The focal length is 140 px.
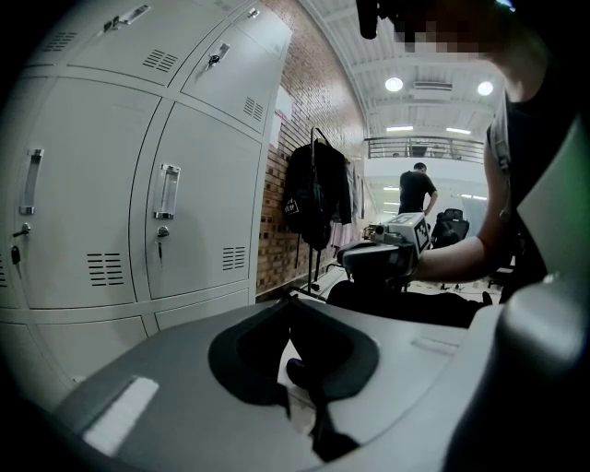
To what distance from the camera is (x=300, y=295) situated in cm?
130.9

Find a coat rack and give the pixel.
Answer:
[312, 135]

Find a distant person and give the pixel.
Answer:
(417,190)
